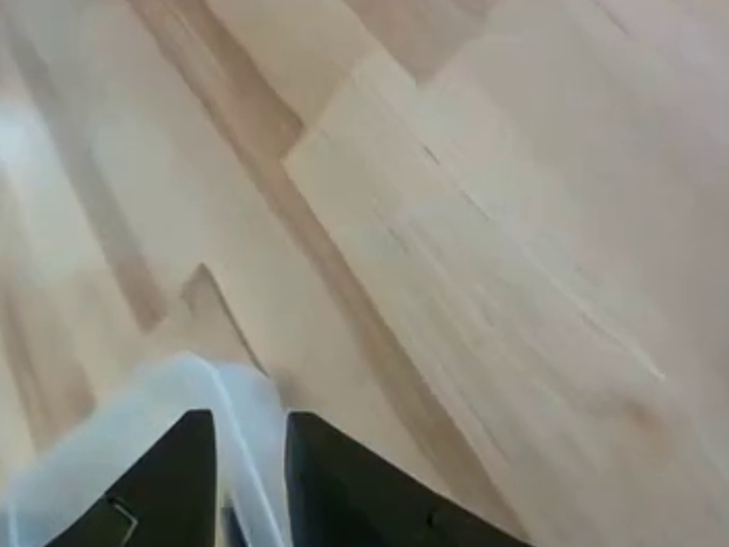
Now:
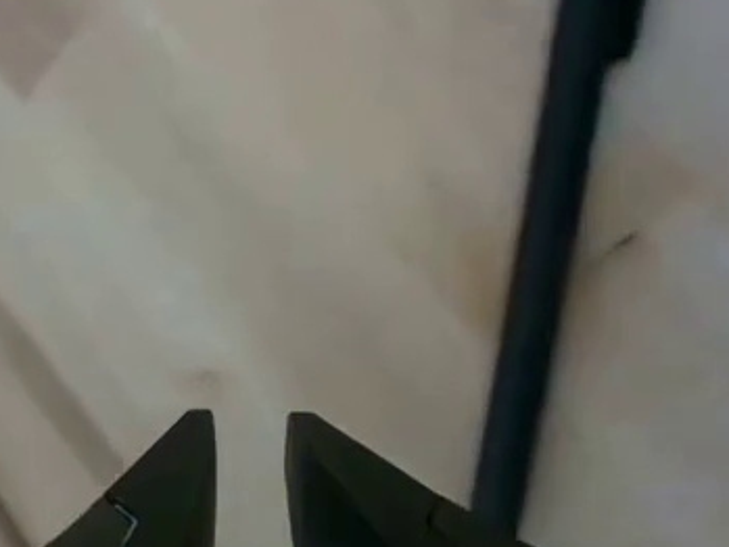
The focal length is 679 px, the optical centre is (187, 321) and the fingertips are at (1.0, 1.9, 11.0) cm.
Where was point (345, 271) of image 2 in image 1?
out of view
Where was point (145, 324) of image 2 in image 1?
[552, 338]
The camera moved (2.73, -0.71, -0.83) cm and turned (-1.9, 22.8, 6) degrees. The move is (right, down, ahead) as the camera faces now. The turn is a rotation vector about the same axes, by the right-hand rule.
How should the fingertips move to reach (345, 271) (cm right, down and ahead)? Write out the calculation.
In image 1: out of view, so can't triangulate
Estimated depth: about 15.6 cm
Right of the camera = (x - centre x) * depth / focal length = (345 - 187) * 15.6 / 679 = 3.6 cm
Down from the camera = (y - centre y) * depth / focal length = (271 - 321) * 15.6 / 679 = -1.1 cm
Offset = (right, down, depth) - fingertips = (3.6, -1.1, 15.6) - (1.0, 1.9, 11.0) = (2.6, -3.0, 4.6) cm
Is that point where the fingertips would close? no
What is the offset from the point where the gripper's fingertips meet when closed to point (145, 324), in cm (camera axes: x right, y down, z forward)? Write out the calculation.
In image 1: (552, 338)
Lens distortion: small
With the camera's turn undone = (552, 338) rotated by (1.9, -22.8, -6) degrees = (251, 294)
Parallax in x = 251 - 145 = 106 px
Pixels from centre = 251 - 187 = 64 px
Depth = (focal length * move right - pixels from centre * move ahead) / parallax = (679 * 2.73 - 64 * (-0.83)) / 106 = (1853.67 - (-53.12)) / 106 = 1906.79 / 106 = 18.0 cm
Right of the camera = (x - centre x) * depth / focal length = (145 - 187) * 18.0 / 679 = -1.1 cm
Down from the camera = (y - centre y) * depth / focal length = (324 - 321) * 18.0 / 679 = 0.1 cm
Offset = (right, down, depth) - fingertips = (-1.1, 0.1, 18.0) - (1.0, 1.9, 11.0) = (-2.1, -1.8, 7.0) cm
Is that point where the fingertips would close? no
